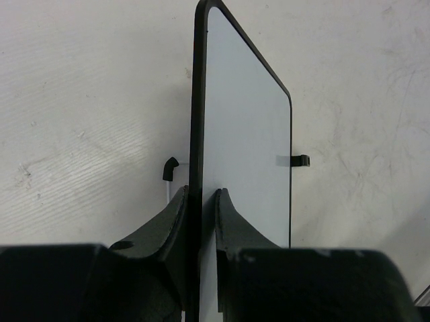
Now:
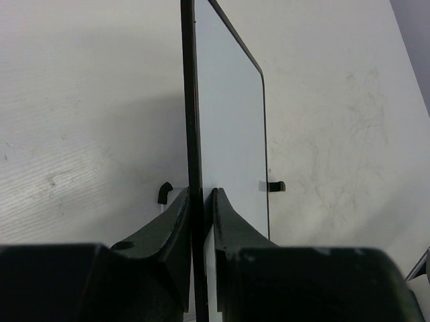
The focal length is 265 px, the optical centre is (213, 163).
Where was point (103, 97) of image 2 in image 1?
[72, 75]
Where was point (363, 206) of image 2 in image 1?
[403, 171]
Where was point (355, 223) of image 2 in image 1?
[391, 192]
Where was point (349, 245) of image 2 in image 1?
[383, 218]
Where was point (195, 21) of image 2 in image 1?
moved
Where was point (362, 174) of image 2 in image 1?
[402, 133]
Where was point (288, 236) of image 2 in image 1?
[304, 212]
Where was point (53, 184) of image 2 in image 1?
[28, 175]
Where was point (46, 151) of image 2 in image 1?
[16, 141]
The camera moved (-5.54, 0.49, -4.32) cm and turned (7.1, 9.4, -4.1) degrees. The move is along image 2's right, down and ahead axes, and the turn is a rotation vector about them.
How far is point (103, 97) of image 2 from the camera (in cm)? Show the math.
In image 1: (72, 75)
Lens distortion: small
Without the rotation = (72, 75) rotated by (-7.1, -9.4, 4.1) degrees = (23, 91)
Shift in x = 23 - 103 = -80 px
Pixels from centre = 23 - 213 = -190 px
Depth = (focal length * move right - pixels from centre * move ahead) / shift = (265 * (-5.54) - (-190) * (-4.32)) / (-80) = (-1468.1 - 820.8) / (-80) = -2288.9 / (-80) = 28.6 cm
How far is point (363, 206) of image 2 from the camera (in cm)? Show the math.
In image 1: (403, 171)
Lens distortion: small
Without the rotation = (403, 171) rotated by (-7.1, -9.4, 4.1) degrees = (344, 213)
Shift in x = 344 - 363 = -19 px
Pixels from centre = 344 - 213 = 131 px
Depth = (focal length * move right - pixels from centre * move ahead) / shift = (265 * (-5.54) - 131 * (-4.32)) / (-19) = (-1468.1 - (-565.92)) / (-19) = -902.18 / (-19) = 47.5 cm
